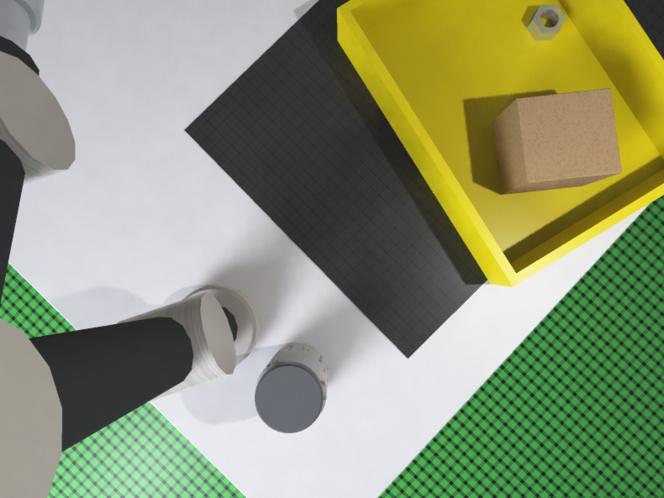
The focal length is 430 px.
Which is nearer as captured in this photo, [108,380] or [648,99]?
[108,380]

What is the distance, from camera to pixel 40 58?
612mm

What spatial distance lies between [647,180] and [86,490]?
1593 millimetres

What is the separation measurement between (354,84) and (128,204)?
14.07 inches

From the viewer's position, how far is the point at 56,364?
219 mm

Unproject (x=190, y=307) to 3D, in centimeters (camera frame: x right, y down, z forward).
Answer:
(-13.4, 5.5, 40.6)

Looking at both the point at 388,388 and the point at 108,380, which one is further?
the point at 388,388

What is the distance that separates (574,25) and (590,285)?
92.8 cm

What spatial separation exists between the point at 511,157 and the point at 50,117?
19.21 inches

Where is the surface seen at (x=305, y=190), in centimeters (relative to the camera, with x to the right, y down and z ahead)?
(-3.7, -8.1, 59.5)

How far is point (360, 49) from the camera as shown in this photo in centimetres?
53.5

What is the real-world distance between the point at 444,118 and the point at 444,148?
0.04 metres

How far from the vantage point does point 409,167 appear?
59.3cm

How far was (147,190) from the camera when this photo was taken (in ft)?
1.97

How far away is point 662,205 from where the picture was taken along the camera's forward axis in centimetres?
130.1

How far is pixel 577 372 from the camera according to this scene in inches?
50.55

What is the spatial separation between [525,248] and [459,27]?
31.9cm

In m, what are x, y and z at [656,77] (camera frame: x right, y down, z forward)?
(0.397, -0.210, 0.526)

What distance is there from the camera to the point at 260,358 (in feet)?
1.93

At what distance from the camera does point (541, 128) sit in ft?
1.65
